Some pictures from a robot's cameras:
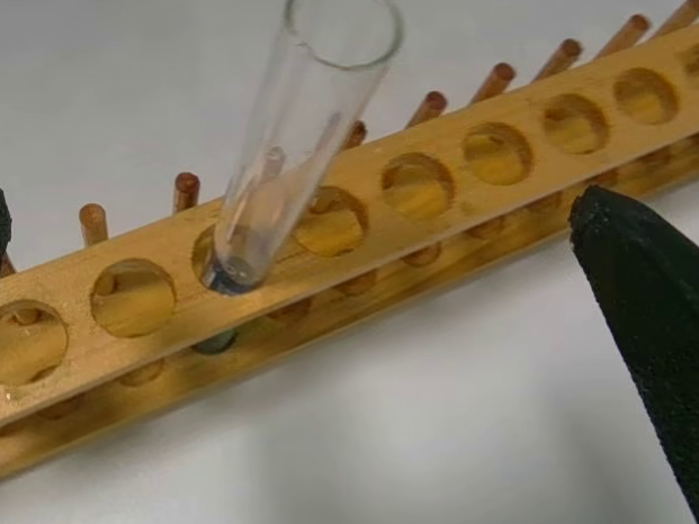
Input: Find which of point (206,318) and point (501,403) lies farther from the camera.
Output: Of the pair point (206,318) and point (501,403), the one farther out is point (501,403).
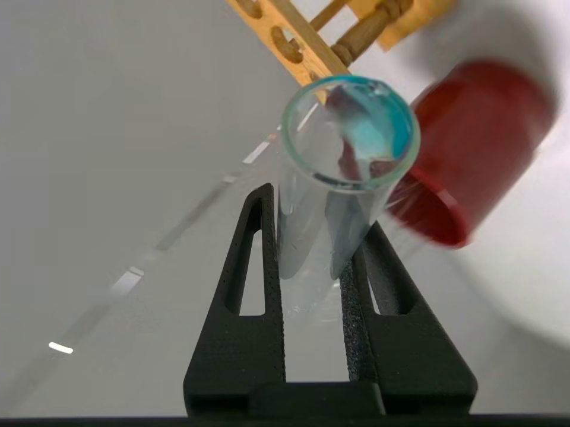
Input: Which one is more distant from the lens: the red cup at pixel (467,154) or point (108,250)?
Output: Between the red cup at pixel (467,154) and point (108,250), the one lying at greater depth is point (108,250).
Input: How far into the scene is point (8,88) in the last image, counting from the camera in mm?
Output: Judging by eye, point (8,88) in the last image is 339 millimeters from the camera.
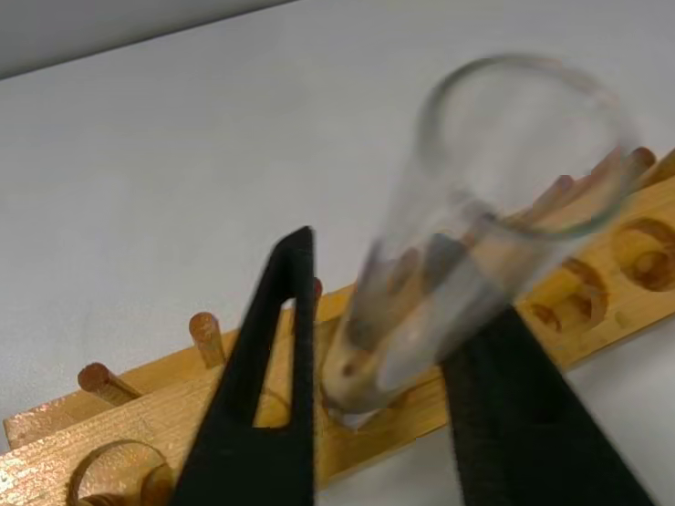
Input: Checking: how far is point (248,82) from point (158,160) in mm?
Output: A straight line from point (248,82) to point (158,160) would be 58 millimeters long.
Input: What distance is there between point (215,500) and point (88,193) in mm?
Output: The real-world distance between point (215,500) and point (88,193) is approximately 207 millimeters.
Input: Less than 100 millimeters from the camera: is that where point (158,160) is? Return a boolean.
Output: False
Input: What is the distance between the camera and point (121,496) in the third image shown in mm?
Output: The range from the camera to point (121,496) in the third image shown is 128 millimeters.
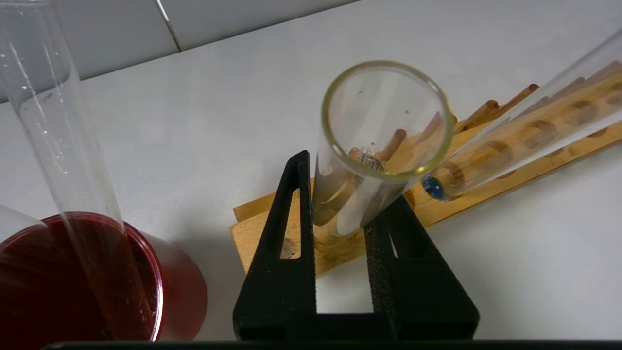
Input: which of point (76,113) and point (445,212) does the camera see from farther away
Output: When point (76,113) and point (445,212) are compared by camera distance, the farther is point (76,113).
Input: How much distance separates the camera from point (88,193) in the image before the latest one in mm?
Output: The camera sees point (88,193) in the image before the latest one at a depth of 248 millimeters.
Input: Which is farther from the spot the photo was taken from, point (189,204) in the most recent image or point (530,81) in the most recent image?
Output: Ranking point (189,204) in the most recent image and point (530,81) in the most recent image by depth, the farther comes out as point (530,81) in the most recent image.
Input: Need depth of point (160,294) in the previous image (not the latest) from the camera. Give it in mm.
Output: Point (160,294) in the previous image (not the latest) appears at a camera distance of 234 millimeters.
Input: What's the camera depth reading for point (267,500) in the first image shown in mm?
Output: From the lens, point (267,500) in the first image shown is about 260 millimeters away.
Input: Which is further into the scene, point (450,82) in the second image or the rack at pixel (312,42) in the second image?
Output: As for point (450,82) in the second image and the rack at pixel (312,42) in the second image, the farther away is point (450,82) in the second image.
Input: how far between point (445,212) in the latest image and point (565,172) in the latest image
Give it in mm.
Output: The straight-line distance between point (445,212) in the latest image and point (565,172) in the latest image is 181 millimeters.
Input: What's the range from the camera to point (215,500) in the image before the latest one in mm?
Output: Seen from the camera, point (215,500) in the image before the latest one lies at a depth of 71 millimeters.
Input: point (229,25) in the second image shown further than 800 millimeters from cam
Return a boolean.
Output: False
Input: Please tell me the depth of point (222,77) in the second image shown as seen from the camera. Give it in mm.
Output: Point (222,77) in the second image shown sits 390 millimeters from the camera.
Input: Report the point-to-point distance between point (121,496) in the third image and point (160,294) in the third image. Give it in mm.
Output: In the real scene, point (121,496) in the third image and point (160,294) in the third image are separated by 115 millimeters, point to point.
